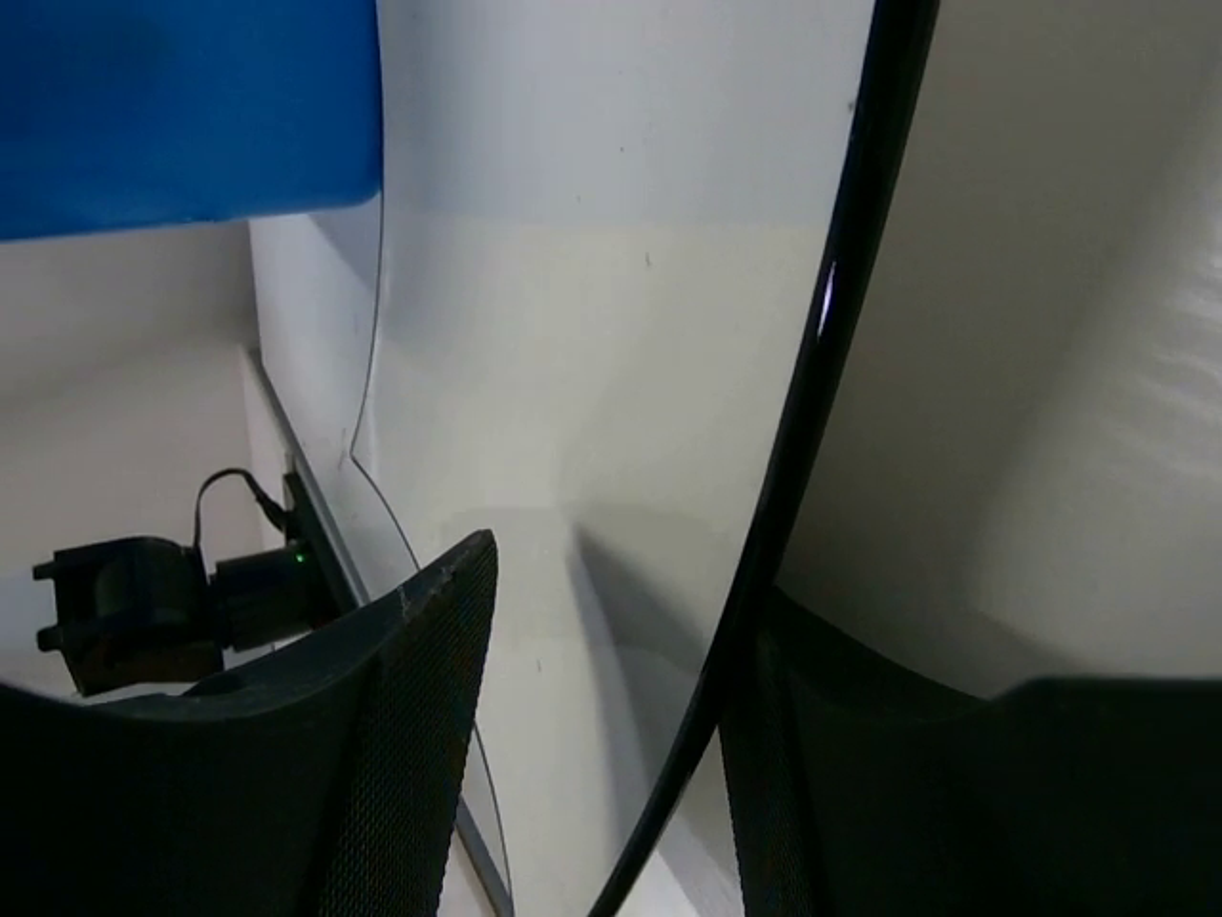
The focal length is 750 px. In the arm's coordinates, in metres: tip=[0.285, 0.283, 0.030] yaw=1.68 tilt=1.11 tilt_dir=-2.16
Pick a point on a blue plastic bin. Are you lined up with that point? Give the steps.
Blue plastic bin: at (149, 113)
Going straight down, the gripper lands at: (660, 534)
Gap right in the image ≈ -0.135 m
Gap up in the image ≈ 0.093 m
Image right, in the arm's axes = (cos(yaw), sin(yaw)) = (cos(1.68), sin(1.68)) = (-0.109, 0.994)
Image up, in the arm's axes = (-sin(yaw), cos(yaw)) = (-0.994, -0.109)
Move = gap right * image right + gap up * image up = -0.135 * (-0.109, 0.994) + 0.093 * (-0.994, -0.109) = (-0.078, -0.144) m
New position = tip + move = (0.285, 0.283) + (-0.078, -0.144) = (0.207, 0.139) m
Distance to move = sqrt((-0.078)^2 + (-0.144)^2) = 0.164 m
Lined up (within 0.02 m)? 0.164 >= 0.02, so no
